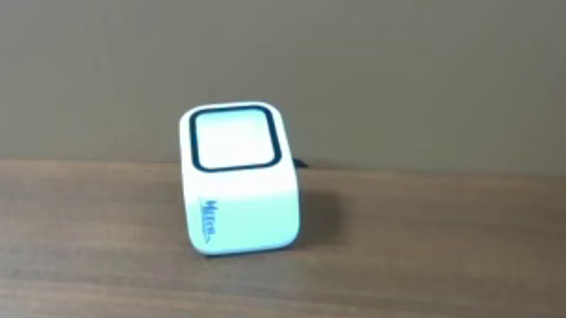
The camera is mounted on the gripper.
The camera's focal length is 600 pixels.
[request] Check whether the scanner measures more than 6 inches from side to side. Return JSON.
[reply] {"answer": false}
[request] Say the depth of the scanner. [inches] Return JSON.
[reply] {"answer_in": 18.6}
